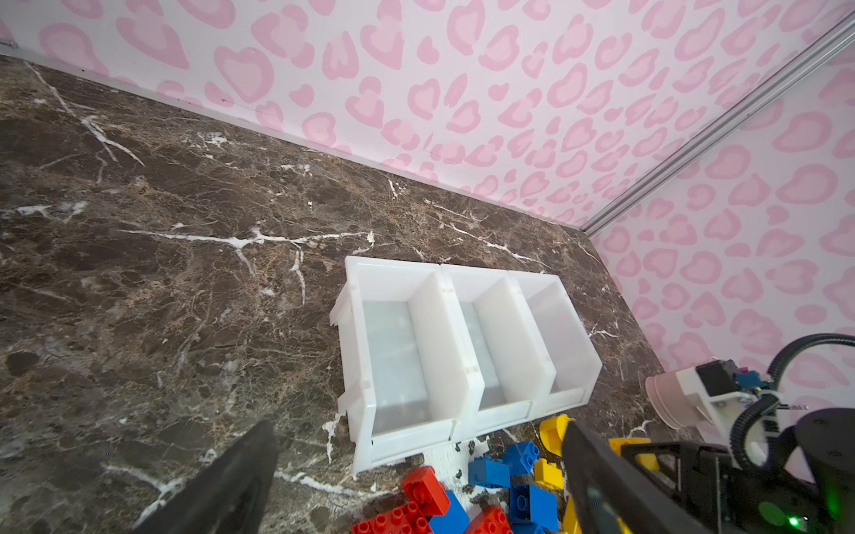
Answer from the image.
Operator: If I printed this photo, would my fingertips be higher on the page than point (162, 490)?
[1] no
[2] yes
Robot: 2
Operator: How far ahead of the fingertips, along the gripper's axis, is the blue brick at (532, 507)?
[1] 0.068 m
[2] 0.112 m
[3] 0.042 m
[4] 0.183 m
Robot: 2
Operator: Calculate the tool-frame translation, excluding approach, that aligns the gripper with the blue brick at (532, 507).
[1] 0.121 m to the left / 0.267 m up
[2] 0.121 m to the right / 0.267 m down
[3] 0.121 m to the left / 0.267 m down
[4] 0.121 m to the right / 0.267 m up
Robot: 2
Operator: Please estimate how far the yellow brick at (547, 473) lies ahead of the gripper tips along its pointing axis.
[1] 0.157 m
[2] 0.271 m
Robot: 1
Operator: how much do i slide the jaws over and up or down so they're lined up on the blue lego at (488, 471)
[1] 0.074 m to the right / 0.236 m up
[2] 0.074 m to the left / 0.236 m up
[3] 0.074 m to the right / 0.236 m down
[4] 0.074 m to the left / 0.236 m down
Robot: 3
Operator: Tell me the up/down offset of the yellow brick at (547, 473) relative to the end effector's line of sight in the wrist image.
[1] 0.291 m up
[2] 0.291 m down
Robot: 2
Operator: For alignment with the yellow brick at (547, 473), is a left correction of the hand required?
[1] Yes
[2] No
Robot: 2
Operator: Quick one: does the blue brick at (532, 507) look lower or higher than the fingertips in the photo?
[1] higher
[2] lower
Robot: 2
